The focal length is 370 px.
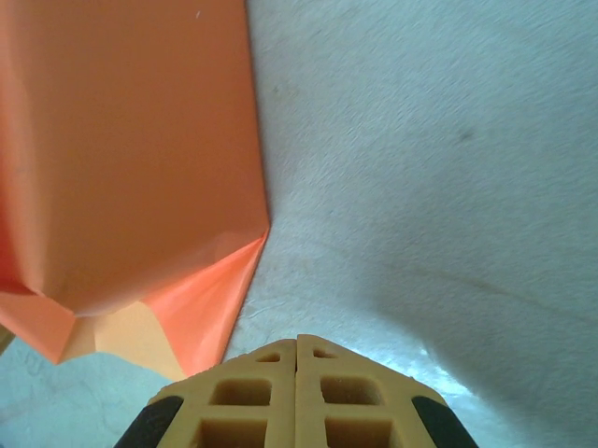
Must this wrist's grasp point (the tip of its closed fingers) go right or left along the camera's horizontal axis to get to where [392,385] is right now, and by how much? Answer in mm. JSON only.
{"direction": "right", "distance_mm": 17}

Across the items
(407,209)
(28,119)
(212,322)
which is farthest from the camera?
(212,322)

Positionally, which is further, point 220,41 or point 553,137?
point 220,41

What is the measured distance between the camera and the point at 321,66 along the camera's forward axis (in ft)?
0.35

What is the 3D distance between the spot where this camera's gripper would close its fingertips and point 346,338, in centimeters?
2.4

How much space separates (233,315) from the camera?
5.49 inches

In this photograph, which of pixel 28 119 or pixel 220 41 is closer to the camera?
pixel 28 119

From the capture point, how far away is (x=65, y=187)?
0.08m

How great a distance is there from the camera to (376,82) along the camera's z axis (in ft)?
0.32

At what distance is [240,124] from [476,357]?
9.3 centimetres

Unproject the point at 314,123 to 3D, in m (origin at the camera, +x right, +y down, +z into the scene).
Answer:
(0.005, -0.029, 0.110)

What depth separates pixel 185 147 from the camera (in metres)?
0.10

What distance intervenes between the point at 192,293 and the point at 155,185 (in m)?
0.06

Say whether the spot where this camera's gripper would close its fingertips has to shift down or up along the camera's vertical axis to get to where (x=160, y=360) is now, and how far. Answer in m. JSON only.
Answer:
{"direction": "down", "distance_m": 0.035}

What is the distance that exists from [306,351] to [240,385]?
17 mm

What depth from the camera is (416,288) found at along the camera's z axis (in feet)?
0.32

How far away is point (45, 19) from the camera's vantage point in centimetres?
7.5

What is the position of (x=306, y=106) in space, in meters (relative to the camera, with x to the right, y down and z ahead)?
(0.003, -0.035, 0.111)

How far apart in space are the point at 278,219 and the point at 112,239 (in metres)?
0.05

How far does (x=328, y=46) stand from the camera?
104mm

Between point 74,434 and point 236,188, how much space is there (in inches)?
11.09

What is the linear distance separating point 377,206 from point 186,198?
5.2 centimetres

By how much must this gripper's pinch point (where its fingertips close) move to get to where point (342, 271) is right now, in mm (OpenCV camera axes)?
(13, -19, 17)

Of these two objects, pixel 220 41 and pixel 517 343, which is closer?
pixel 517 343

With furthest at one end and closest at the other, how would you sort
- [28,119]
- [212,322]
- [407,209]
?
[212,322] → [407,209] → [28,119]

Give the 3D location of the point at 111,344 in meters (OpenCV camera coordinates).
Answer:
(-0.105, 0.070, 0.207)

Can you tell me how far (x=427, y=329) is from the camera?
0.10m
